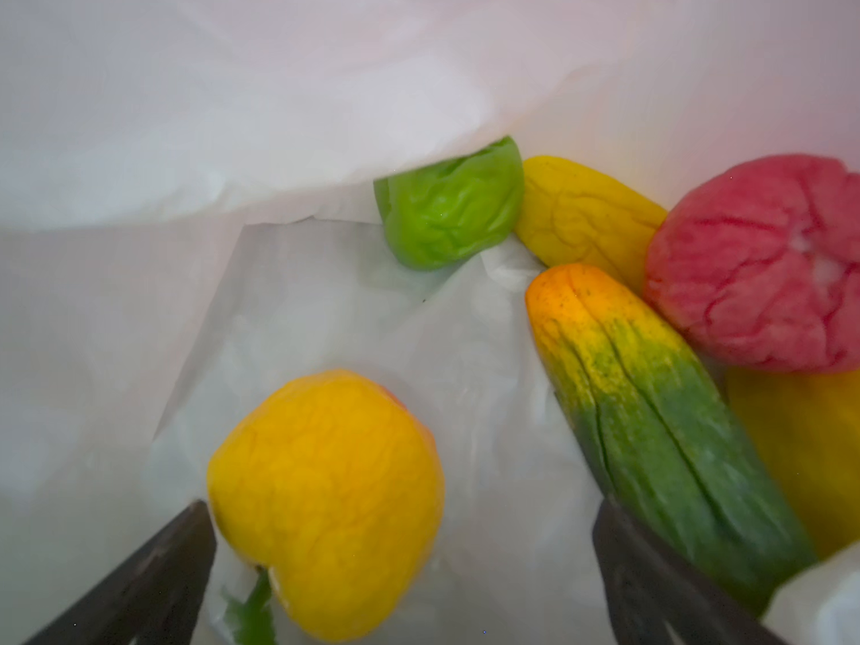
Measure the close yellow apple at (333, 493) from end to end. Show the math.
Real size ≈ 6.0 cm
Edges: (258, 407), (410, 582)
Size in the image = √((410 - 258)² + (582 - 407)²) = 232 px
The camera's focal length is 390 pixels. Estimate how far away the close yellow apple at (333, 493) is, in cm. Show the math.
Distance = focal length × real size / size in the image = 390 × 6.0 / 232 = 10.1 cm
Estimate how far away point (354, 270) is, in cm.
21.3
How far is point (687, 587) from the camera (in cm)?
6.6
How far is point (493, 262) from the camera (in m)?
0.221
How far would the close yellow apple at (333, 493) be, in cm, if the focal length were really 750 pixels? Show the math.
Distance = focal length × real size / size in the image = 750 × 6.0 / 232 = 19.4 cm
